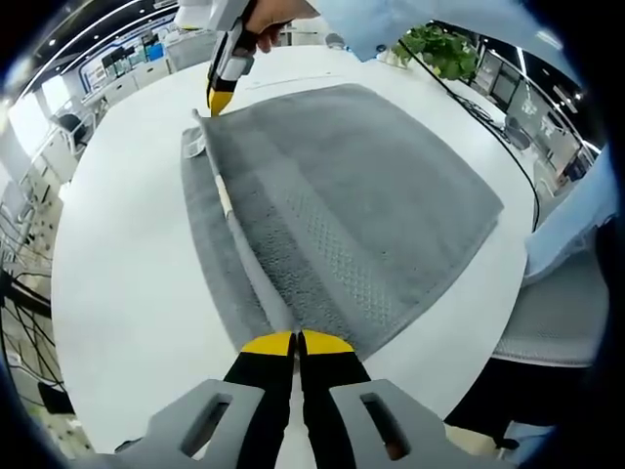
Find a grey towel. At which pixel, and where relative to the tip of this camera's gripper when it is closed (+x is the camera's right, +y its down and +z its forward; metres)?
(361, 205), offset (0.055, -0.081, 0.064)

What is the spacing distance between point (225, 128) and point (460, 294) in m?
0.349

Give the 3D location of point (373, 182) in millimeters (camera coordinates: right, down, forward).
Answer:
(71, -58, 205)

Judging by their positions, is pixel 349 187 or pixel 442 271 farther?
pixel 349 187

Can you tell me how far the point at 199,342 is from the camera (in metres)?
0.122

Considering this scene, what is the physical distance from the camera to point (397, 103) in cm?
34.5

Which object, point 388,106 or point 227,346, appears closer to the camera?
point 227,346

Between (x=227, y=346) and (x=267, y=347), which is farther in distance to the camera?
(x=227, y=346)

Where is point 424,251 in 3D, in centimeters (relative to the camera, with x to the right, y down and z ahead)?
(10.9, 1.3, 16.9)

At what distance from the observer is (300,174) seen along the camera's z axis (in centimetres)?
20.5

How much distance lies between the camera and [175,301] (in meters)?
0.135

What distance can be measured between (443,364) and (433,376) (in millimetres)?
14

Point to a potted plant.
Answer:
(439, 47)

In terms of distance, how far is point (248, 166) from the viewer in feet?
0.682

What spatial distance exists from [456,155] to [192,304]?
0.408 meters

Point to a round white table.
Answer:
(126, 283)

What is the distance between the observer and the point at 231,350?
0.123m

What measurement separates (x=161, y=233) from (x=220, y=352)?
123mm

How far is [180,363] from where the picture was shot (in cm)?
11.2

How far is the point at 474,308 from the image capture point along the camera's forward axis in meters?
0.143
